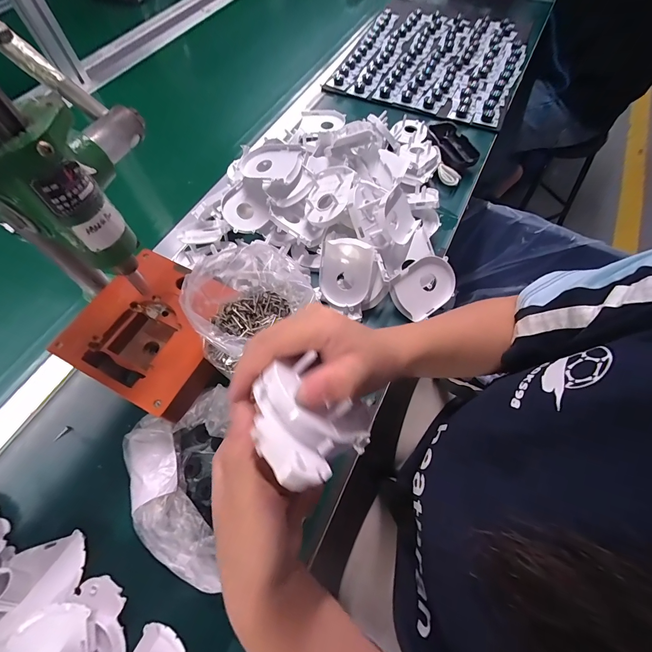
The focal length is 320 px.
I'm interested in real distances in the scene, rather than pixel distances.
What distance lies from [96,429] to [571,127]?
4.220 feet

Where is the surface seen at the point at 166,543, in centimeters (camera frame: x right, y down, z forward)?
(-14.7, 20.2, 30.1)

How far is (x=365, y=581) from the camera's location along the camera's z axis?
0.421 metres

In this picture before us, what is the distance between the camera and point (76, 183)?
20.8 cm

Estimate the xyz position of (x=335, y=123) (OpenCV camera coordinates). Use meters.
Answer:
(0.018, -0.366, 0.586)

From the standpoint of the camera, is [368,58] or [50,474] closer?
[50,474]

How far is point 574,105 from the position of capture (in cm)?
88.8

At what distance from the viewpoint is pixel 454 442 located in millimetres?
280

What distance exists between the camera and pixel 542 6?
0.880m

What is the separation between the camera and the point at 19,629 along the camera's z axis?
0.254m

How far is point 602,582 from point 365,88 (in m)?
0.776

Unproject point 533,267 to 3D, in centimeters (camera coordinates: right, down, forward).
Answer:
(48.4, -13.7, 75.8)

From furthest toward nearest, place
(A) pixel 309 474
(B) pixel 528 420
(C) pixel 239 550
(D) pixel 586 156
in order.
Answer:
(D) pixel 586 156, (B) pixel 528 420, (C) pixel 239 550, (A) pixel 309 474

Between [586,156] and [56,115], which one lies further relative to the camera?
[586,156]

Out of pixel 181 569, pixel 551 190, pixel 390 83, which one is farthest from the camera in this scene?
pixel 551 190

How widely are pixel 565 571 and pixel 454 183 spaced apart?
51.2 cm

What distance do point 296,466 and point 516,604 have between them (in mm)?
149

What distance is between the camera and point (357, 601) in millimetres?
415

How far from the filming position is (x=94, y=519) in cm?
32.1

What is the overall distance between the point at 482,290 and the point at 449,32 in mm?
598

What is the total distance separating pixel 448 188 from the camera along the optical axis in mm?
527

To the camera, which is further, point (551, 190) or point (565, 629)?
point (551, 190)

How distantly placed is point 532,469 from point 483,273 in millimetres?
715
